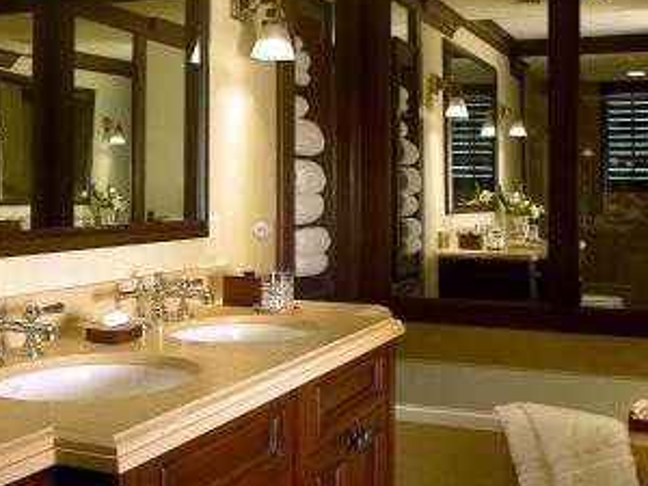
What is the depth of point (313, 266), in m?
3.737
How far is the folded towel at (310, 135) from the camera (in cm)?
365.3
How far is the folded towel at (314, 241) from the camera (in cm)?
372.3
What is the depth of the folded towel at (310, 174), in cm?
367.4
